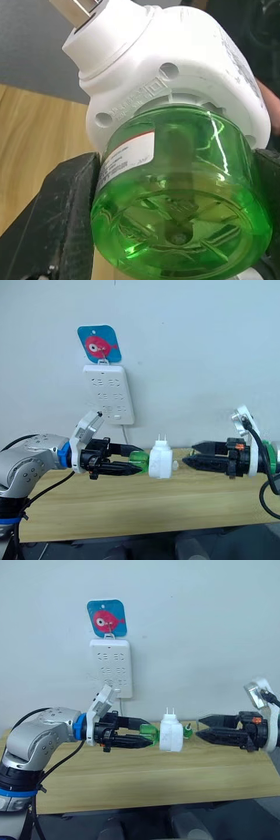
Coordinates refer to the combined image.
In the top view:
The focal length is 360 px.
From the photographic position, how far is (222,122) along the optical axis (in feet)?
0.295

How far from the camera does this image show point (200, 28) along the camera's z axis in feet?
0.361

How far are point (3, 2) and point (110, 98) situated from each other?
0.603m

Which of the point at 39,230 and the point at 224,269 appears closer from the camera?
the point at 39,230

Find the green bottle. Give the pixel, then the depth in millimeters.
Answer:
(179, 212), 80 millimeters

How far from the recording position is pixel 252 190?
0.078 metres

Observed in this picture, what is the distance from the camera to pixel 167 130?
8.6cm

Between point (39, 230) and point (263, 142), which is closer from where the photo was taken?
point (39, 230)

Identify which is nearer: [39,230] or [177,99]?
[39,230]

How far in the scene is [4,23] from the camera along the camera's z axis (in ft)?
2.089

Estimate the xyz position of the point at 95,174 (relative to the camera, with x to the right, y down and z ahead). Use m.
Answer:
(-0.011, 0.009, 0.092)

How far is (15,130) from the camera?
0.405 meters

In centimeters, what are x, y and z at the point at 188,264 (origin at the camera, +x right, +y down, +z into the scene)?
(1.2, 3.1, 8.9)

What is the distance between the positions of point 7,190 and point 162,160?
29.4cm

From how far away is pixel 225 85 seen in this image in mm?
98

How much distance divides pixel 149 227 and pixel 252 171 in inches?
1.11

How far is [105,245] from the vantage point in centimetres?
8.7
